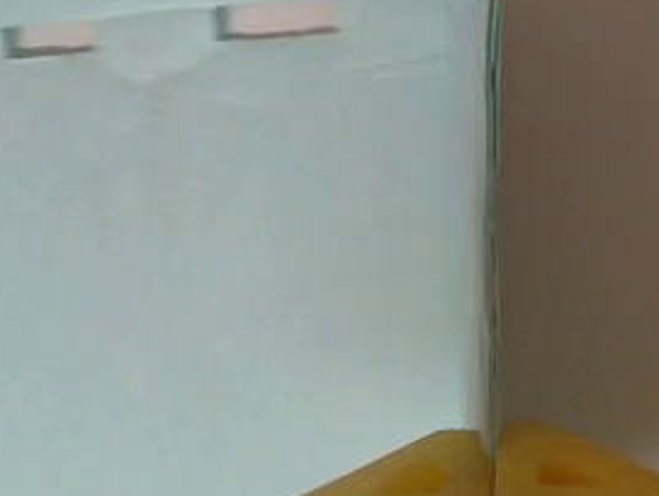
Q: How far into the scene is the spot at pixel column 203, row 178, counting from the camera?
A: About 14.4 centimeters.
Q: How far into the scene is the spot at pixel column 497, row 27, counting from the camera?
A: About 11.4 centimeters.
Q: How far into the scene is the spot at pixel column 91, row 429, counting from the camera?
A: About 16.4 centimeters.
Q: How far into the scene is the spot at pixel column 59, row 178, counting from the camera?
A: About 16.1 centimeters.
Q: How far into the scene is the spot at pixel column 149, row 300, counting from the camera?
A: About 15.3 centimeters.
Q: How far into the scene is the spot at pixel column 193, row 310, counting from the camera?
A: About 14.8 centimeters.
